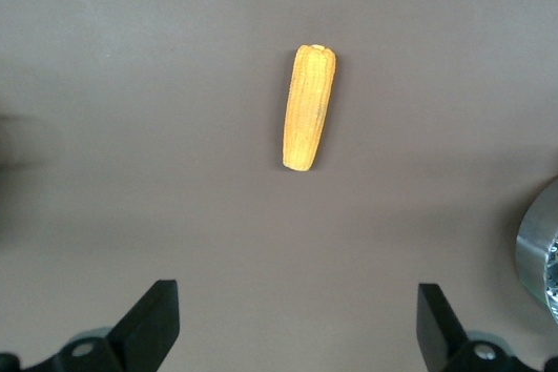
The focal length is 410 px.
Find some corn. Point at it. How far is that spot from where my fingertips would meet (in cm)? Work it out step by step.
Where the fingertips would meet: pixel (301, 292), depth: about 16.4 cm
Corn: pixel (315, 59), depth: about 47.7 cm
Ahead = object depth - fingertip depth = 47.7 - 16.4 = 31.3 cm
Right of the fingertips: about -0.4 cm
Down from the fingertips: about -16.0 cm
Straight-line distance = sqrt(ahead^2 + right^2 + down^2) = sqrt(31.3^2 + (-0.4)^2 + (-16.0)^2) = 35.2 cm
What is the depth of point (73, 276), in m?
0.560
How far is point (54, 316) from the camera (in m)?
0.569
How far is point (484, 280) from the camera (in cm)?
58.1
